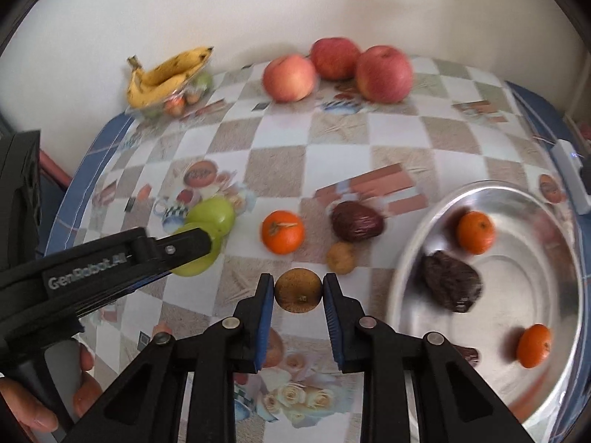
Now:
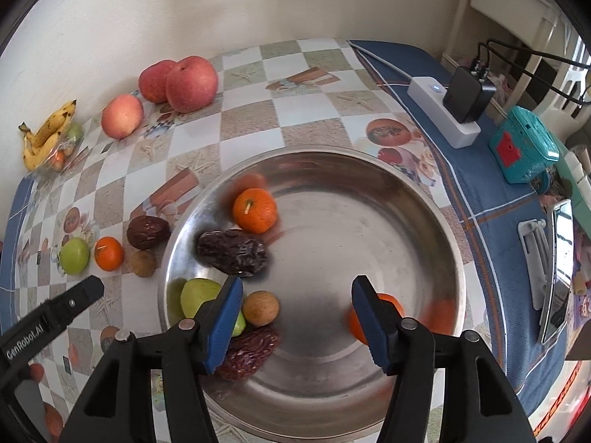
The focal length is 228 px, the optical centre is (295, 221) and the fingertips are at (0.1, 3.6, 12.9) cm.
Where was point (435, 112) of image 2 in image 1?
[572, 178]
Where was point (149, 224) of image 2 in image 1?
[363, 214]
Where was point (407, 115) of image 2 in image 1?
[558, 177]
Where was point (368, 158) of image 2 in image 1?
[549, 212]
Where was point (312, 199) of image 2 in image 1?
[505, 235]
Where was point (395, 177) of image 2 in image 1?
[562, 236]
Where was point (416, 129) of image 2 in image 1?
[564, 192]
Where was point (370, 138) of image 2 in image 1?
[540, 190]
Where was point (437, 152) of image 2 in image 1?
[574, 216]
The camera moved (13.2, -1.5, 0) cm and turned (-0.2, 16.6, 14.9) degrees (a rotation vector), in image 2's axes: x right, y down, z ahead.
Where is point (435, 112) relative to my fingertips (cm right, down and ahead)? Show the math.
In image 1: (572, 178)
Lens distortion: too large to triangulate
Depth by eye ≈ 22.1 cm
Right of the camera ≈ 17.4 cm
Down from the camera ≈ -13.7 cm
Offset = (right, down, depth) - fingertips = (17.4, -13.7, 22.1) - (0.1, 3.6, 12.9) = (17.3, -17.3, 9.2) cm
Between the fingers? no
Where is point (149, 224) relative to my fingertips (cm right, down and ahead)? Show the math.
In image 1: (363, 214)
Lens distortion: too large to triangulate
Depth by eye ≈ 17.0 cm
Right of the camera ≈ -12.8 cm
Down from the camera ≈ 0.2 cm
Offset = (right, down, depth) - fingertips = (-12.8, 0.2, 17.0) - (0.1, 3.6, 12.9) = (-12.9, -3.4, 4.1) cm
Between the fingers? no
